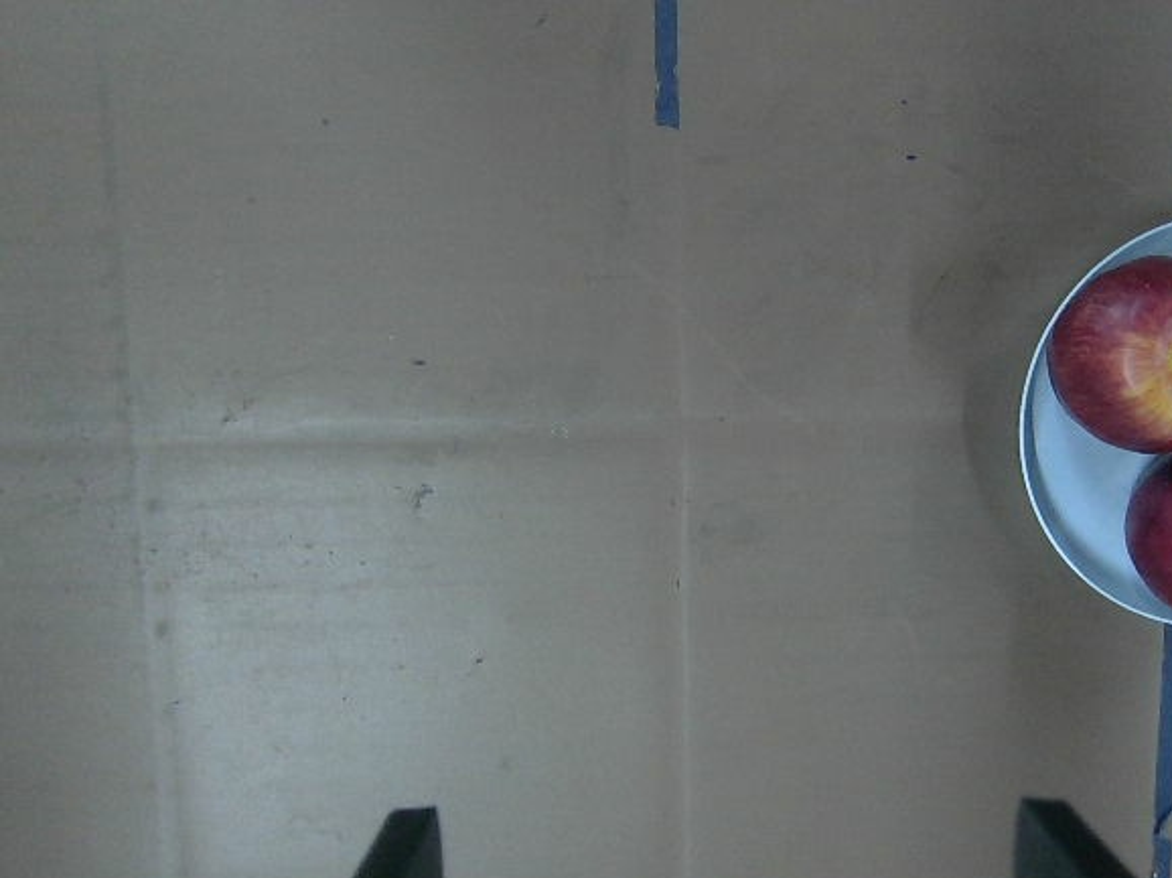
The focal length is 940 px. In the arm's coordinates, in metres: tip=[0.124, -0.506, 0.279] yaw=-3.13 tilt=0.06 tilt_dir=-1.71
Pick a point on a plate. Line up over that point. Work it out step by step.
Plate: pixel (1079, 477)
Going straight down, the gripper lands at: (679, 586)
Gap right in the image ≈ 0.182 m
Gap up in the image ≈ 0.046 m
Image right, in the arm's axes = (cos(yaw), sin(yaw)) = (cos(-3.13), sin(-3.13)) = (-1.000, -0.012)
Image up, in the arm's axes = (-sin(yaw), cos(yaw)) = (0.012, -1.000)
Move = gap right · image right + gap up · image up = 0.182 · (-1.000, -0.012) + 0.046 · (0.012, -1.000) = (-0.181, -0.048) m
Goal = tip + move = (0.124, -0.506) + (-0.181, -0.048) = (-0.057, -0.554) m
Distance to move = √((-0.181)² + (-0.048)²) = 0.187 m
Lined up before moving (within 0.02 m)? 0.187 ≥ 0.02, so no
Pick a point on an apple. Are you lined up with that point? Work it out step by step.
Apple: pixel (1160, 345)
Going straight down, the gripper lands at: (679, 586)
Gap right in the image ≈ 0.184 m
Gap up in the image ≈ 0.098 m
Image right, in the arm's axes = (cos(yaw), sin(yaw)) = (cos(-3.13), sin(-3.13)) = (-1.000, -0.012)
Image up, in the arm's axes = (-sin(yaw), cos(yaw)) = (0.012, -1.000)
Move = gap right · image right + gap up · image up = 0.184 · (-1.000, -0.012) + 0.098 · (0.012, -1.000) = (-0.183, -0.100) m
Goal = tip + move = (0.124, -0.506) + (-0.183, -0.100) = (-0.059, -0.606) m
Distance to move = √((-0.183)² + (-0.100)²) = 0.209 m
Lined up (within 0.02 m)? 0.209 ≥ 0.02, so no
